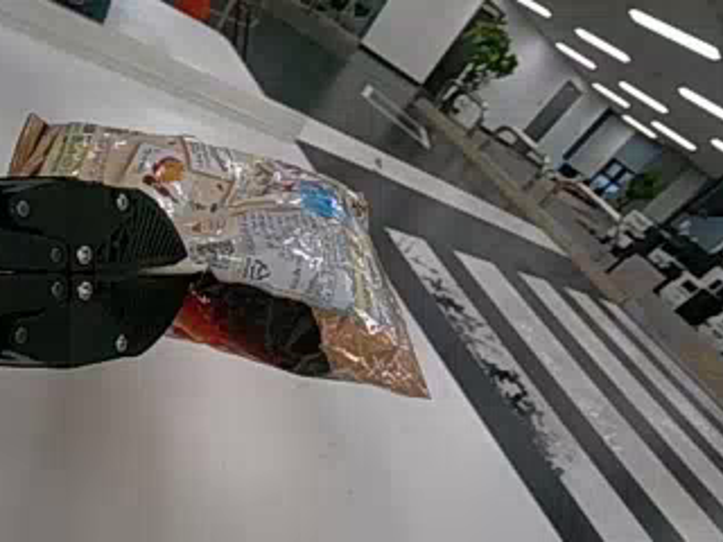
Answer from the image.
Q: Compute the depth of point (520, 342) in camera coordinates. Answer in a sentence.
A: Point (520, 342) sits 302 cm from the camera.
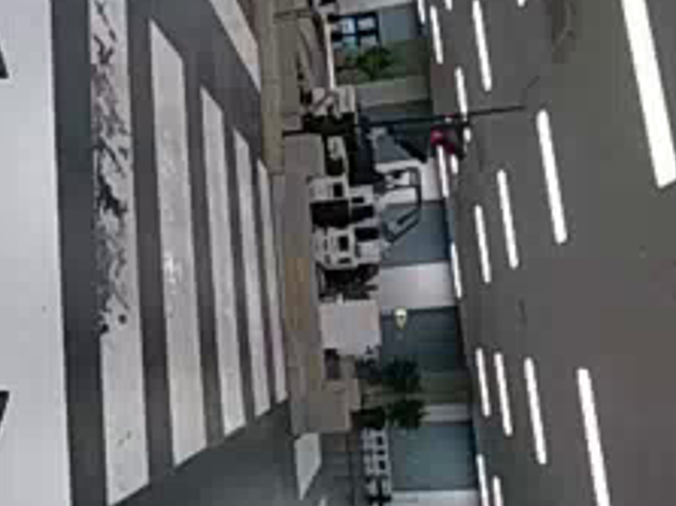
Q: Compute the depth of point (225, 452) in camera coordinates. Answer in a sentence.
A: Point (225, 452) sits 395 cm from the camera.
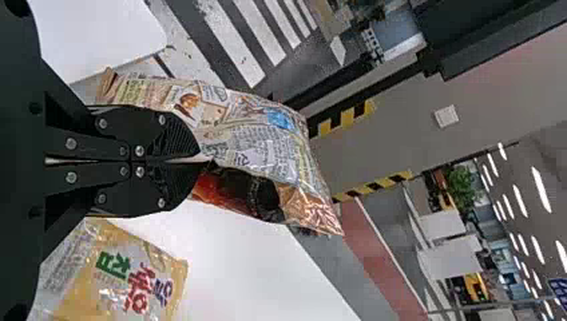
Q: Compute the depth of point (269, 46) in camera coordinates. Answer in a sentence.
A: Point (269, 46) sits 301 cm from the camera.
